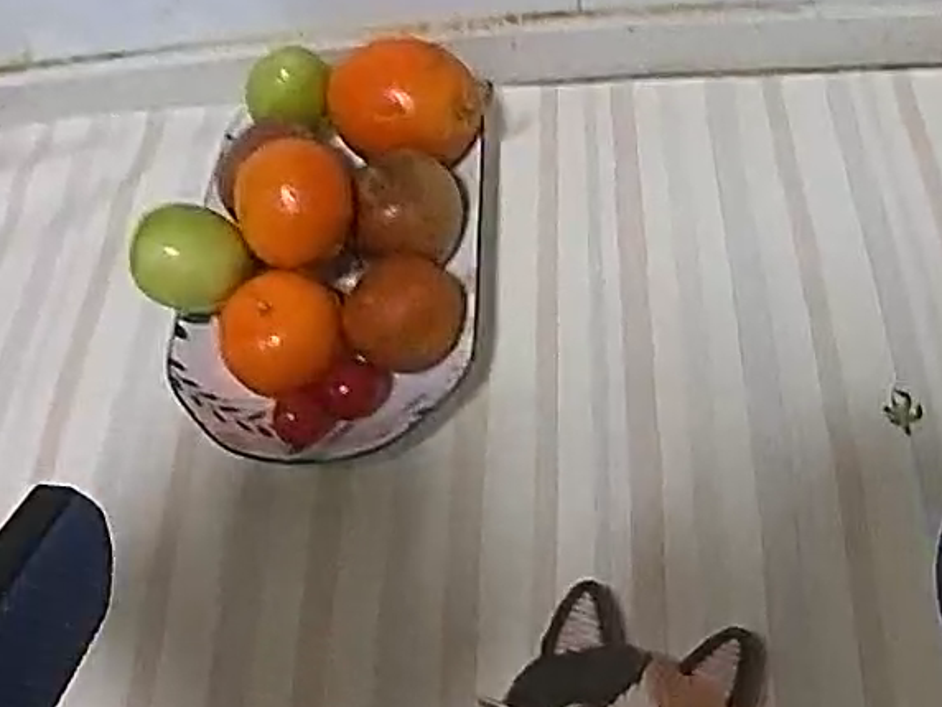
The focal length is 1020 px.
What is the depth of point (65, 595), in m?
0.10
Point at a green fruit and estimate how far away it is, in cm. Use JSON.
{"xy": [193, 257], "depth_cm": 47.9}
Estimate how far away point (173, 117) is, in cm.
65.2
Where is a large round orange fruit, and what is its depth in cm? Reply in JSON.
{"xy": [275, 325], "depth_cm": 46.6}
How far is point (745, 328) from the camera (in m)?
0.51
